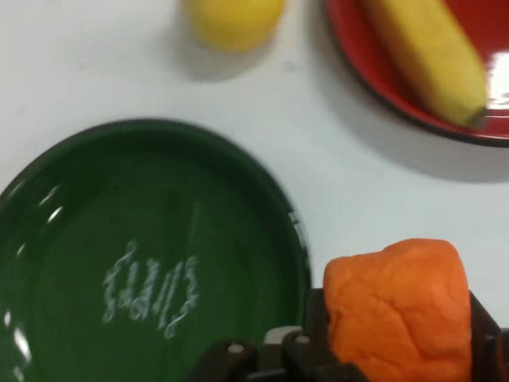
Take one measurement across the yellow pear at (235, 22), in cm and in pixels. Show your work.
Real span ≈ 5.7 cm
Edges: (189, 22), (278, 22)
Span in pixels = 278 - 189 = 89 px
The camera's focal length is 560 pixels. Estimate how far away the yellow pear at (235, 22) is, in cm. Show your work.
Depth = focal length * real span / span in pixels = 560 * 5.7 / 89 = 35.9 cm
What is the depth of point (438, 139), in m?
0.374
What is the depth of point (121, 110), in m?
0.402
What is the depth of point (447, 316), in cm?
14.7
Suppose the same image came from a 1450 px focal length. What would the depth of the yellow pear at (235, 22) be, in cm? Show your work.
Depth = focal length * real span / span in pixels = 1450 * 5.7 / 89 = 92.9 cm
